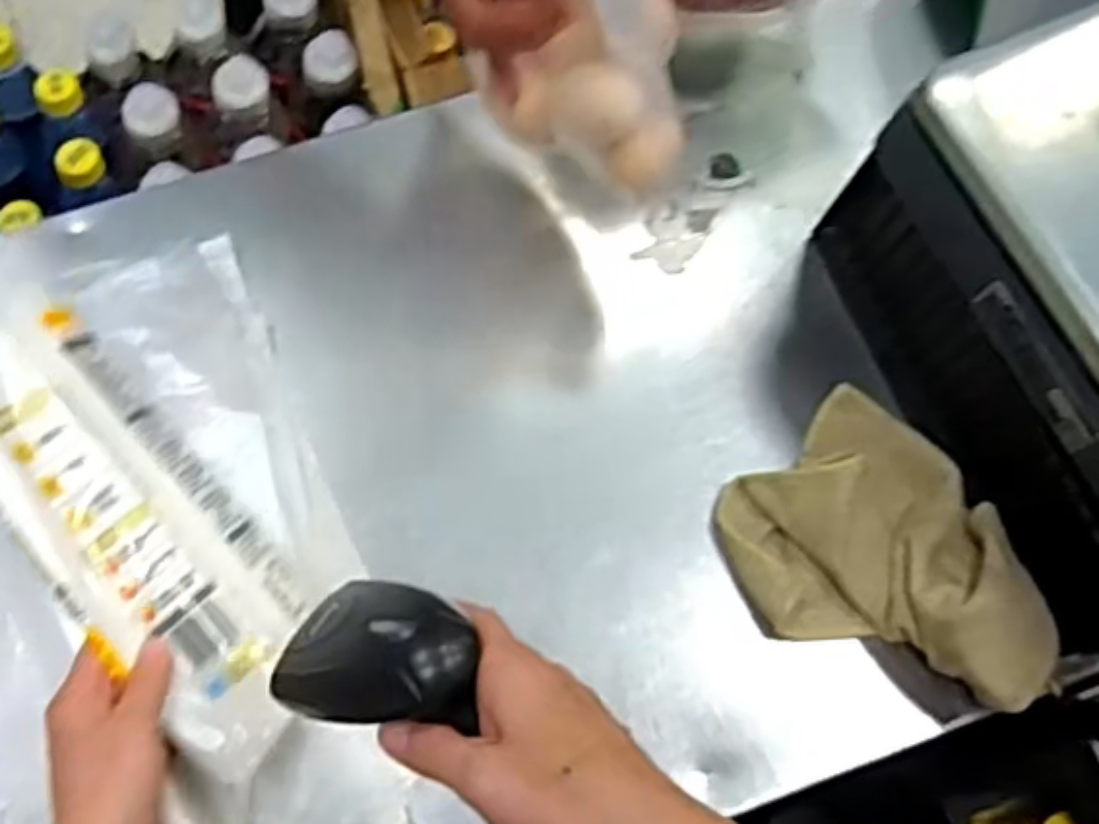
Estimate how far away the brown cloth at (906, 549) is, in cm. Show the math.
Edge pixels: (811, 419), (1048, 695)
True span ≈ 21.2 cm
Span in pixels = √((1048 − 811)² + (695 − 419)²) = 364 px
Focal length ≈ 1110 px
Depth = focal length × true span ÷ span in pixels = 1110 × 21.2 ÷ 364 = 64.6 cm
